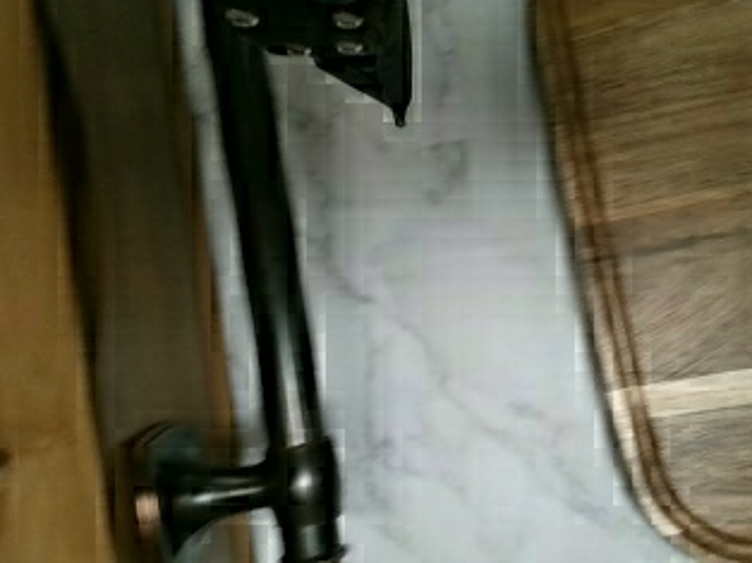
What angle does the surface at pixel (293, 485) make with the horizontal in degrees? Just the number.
2

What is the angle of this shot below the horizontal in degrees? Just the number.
82

